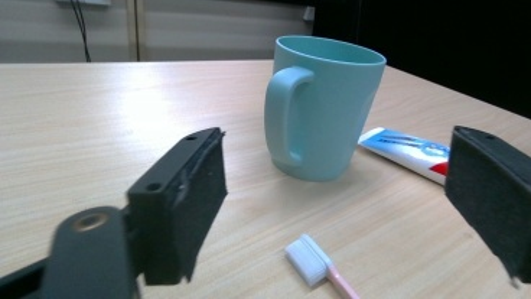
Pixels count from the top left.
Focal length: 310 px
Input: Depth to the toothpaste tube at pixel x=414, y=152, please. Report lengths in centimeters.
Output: Close to 28.8 centimeters.
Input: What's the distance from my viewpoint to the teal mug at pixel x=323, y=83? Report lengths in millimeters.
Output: Around 209 millimeters.
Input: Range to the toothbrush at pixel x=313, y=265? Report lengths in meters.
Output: 0.170 meters.
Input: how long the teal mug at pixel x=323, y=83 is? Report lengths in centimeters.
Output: It measures roughly 12.4 centimeters.
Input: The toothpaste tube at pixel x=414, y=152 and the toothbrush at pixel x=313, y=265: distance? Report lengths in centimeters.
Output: Close to 16.1 centimeters.
